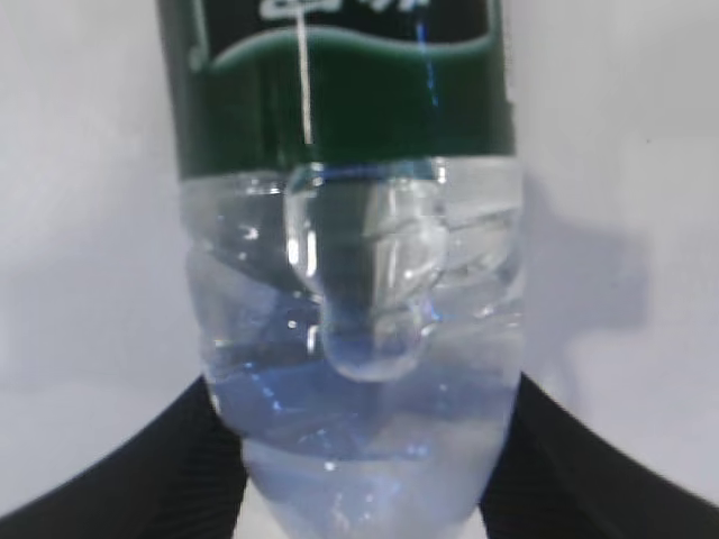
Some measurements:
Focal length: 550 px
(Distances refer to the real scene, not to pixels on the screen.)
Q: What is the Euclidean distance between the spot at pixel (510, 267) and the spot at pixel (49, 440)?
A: I get 11.6 cm.
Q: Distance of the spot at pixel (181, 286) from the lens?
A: About 13.0 cm.
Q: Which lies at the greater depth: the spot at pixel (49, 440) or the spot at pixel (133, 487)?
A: The spot at pixel (49, 440) is the farther one.
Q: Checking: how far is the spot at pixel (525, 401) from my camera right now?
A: 9.2 cm, roughly.
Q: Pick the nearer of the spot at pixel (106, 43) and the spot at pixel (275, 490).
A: The spot at pixel (275, 490), it seems.
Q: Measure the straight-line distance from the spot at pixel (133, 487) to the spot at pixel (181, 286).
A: 6.5 cm or so.
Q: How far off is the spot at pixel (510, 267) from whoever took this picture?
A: Roughly 13.5 cm from the viewpoint.
